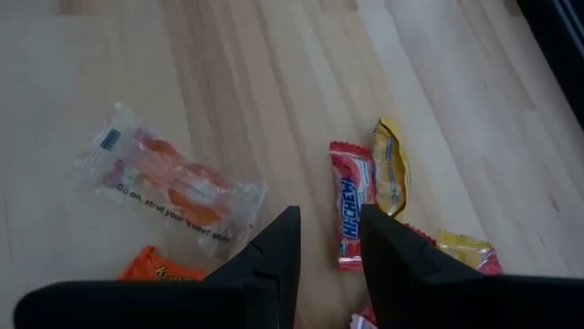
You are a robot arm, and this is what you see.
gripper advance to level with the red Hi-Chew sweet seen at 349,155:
4.4 cm
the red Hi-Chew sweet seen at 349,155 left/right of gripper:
right
